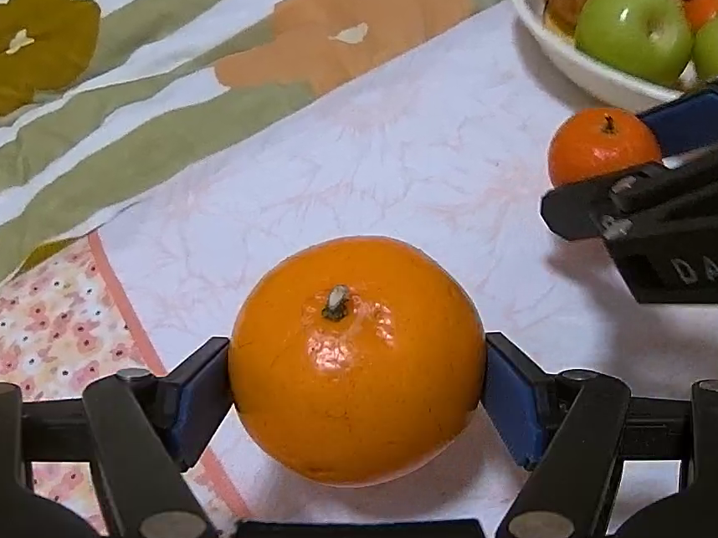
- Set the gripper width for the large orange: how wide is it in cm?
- Roughly 5.6 cm.
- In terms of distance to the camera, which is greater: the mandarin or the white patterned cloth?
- The white patterned cloth.
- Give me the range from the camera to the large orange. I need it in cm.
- Roughly 12.0 cm.
